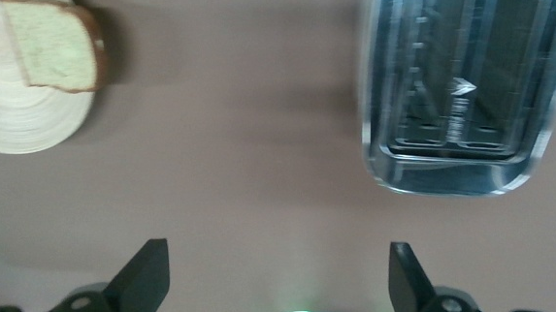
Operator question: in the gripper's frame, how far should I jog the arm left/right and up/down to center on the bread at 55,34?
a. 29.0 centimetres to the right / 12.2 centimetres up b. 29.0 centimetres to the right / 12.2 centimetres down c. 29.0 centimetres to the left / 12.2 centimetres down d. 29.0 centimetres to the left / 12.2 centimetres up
d
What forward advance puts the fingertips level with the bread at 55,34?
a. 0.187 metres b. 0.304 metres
b
